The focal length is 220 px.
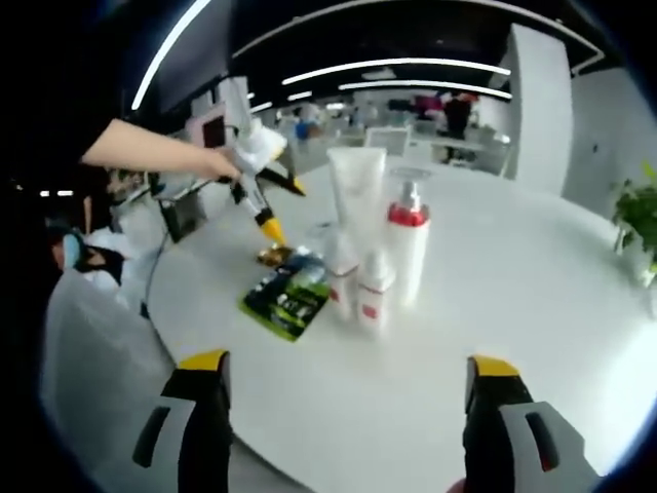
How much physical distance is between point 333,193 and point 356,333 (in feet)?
1.586

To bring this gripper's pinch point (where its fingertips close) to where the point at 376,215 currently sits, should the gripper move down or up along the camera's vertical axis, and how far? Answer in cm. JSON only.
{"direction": "up", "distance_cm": 9.9}

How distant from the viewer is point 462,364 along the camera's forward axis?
18.6cm

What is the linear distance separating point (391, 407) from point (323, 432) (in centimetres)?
6.7

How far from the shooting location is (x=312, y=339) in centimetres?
23.7

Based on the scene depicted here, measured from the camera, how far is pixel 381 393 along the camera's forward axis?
0.176 metres

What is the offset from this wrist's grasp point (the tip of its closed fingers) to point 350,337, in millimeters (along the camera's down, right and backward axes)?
(35, -1, -107)

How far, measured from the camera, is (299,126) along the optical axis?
262.1 cm

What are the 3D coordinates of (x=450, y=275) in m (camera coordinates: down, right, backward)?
(0.028, 0.165, -0.300)

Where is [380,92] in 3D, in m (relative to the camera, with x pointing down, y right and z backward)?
(-2.884, 0.684, -2.973)

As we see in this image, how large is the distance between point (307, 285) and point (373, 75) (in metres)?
4.149

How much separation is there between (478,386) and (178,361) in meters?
0.320

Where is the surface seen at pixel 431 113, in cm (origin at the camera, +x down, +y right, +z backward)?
(-248.5, 156.0, -292.0)

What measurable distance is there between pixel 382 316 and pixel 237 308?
0.676ft

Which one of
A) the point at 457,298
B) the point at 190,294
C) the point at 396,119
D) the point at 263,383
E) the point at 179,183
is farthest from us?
the point at 396,119

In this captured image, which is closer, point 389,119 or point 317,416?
point 317,416

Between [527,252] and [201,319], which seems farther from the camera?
[527,252]

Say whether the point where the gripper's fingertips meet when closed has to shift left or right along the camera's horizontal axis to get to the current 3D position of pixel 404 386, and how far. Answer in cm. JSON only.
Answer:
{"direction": "right", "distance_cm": 5.1}

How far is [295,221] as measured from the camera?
1.628 ft

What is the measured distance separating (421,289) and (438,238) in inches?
5.80

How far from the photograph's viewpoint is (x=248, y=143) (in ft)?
0.850

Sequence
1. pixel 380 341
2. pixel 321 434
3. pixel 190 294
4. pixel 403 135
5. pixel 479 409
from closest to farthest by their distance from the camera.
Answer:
pixel 479 409 < pixel 321 434 < pixel 380 341 < pixel 190 294 < pixel 403 135

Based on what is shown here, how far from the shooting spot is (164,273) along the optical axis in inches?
14.82

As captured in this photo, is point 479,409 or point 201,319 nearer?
point 479,409

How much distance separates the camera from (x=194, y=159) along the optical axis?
28.2 centimetres

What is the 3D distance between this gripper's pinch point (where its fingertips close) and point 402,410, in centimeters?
10.2

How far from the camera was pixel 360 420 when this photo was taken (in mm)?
156
